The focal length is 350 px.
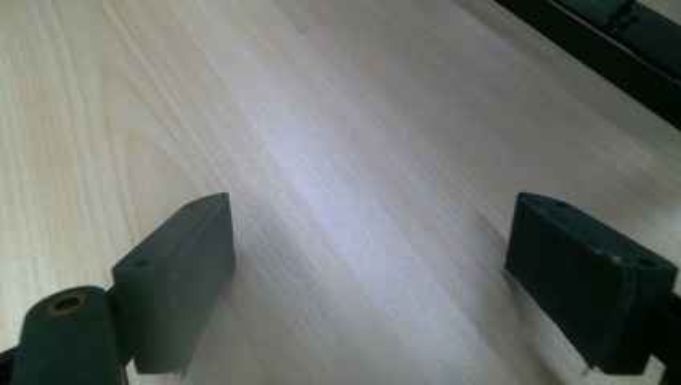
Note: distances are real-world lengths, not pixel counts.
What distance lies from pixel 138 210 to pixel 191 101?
0.05m

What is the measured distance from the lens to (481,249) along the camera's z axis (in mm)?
104

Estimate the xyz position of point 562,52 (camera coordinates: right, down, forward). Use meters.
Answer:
(0.093, -0.058, 0.143)

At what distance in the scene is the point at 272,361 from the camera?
9.1 centimetres

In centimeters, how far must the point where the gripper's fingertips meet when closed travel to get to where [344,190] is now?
1.2

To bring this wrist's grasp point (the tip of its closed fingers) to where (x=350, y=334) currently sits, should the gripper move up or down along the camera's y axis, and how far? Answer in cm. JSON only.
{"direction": "down", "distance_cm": 3.0}

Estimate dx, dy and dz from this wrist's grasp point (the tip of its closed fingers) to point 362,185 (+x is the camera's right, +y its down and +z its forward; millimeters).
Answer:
(-1, -11, 3)

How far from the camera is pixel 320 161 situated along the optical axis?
12.0cm

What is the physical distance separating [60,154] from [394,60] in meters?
0.13

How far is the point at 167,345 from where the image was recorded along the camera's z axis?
6.3 cm

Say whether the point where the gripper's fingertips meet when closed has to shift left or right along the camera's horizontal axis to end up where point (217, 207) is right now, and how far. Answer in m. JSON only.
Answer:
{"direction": "left", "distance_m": 0.038}

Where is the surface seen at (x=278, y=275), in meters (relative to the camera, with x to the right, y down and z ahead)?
(-0.018, 0.024, 0.101)

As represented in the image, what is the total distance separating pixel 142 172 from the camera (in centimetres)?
11.9

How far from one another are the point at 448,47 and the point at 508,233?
8.4cm

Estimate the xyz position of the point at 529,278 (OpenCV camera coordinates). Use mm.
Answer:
(45, 20, 82)

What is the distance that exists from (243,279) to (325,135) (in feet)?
0.19

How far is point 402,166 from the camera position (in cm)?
11.8

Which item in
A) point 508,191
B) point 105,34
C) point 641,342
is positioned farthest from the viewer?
point 105,34

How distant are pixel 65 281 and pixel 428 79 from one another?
14.0 cm

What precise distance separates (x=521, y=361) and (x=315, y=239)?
6.4 cm

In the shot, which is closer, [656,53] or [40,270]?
[40,270]

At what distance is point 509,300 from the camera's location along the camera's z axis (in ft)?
0.32

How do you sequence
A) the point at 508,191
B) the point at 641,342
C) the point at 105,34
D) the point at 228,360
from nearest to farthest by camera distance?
the point at 641,342 → the point at 228,360 → the point at 508,191 → the point at 105,34

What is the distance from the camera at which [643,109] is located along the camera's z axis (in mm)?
128

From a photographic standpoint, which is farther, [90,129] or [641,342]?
[90,129]

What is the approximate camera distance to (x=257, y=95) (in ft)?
0.44

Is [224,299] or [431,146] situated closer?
[224,299]
